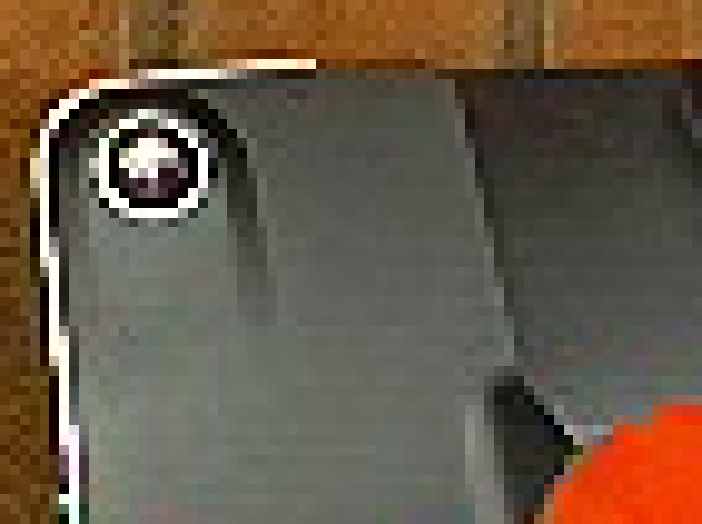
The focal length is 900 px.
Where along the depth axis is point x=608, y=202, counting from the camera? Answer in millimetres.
528 mm
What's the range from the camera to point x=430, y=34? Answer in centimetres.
82.2 cm
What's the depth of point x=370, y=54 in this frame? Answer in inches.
31.6 in
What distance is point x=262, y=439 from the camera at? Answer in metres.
0.433 m
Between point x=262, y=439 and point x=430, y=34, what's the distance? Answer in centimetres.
50.0 cm
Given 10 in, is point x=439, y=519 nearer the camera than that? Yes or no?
no
